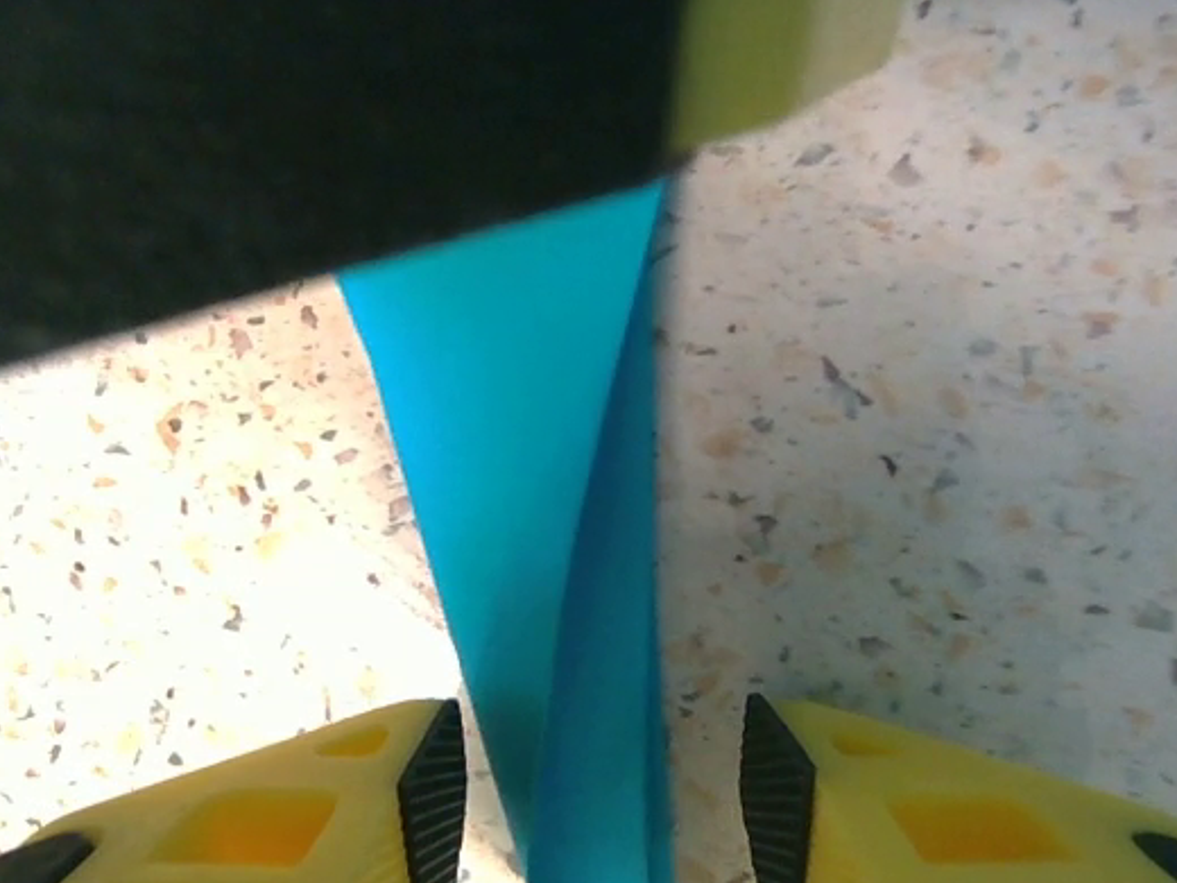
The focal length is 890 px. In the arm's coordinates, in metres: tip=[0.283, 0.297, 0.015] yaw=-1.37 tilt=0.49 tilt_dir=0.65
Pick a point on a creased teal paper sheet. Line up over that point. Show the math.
Creased teal paper sheet: at (505, 336)
Going straight down, the gripper lands at: (613, 729)
Error right in the picture ≈ -0.012 m
Error up in the picture ≈ 0.043 m
Picture right, in the arm's axes = (cos(yaw), sin(yaw)) = (cos(-1.37), sin(-1.37)) = (0.199, -0.980)
Picture up, in the arm's axes = (-sin(yaw), cos(yaw)) = (0.980, 0.199)
Move = error right × picture right + error up × picture up = -0.012 × (0.199, -0.980) + 0.043 × (0.980, 0.199) = (0.040, 0.020) m
Goal = tip + move = (0.283, 0.297) + (0.040, 0.020) = (0.323, 0.317) m
Length of the move = √(0.040² + 0.020²) = 0.045 m
Lined up already (within 0.02 m)? 0.045 ≥ 0.02, so no
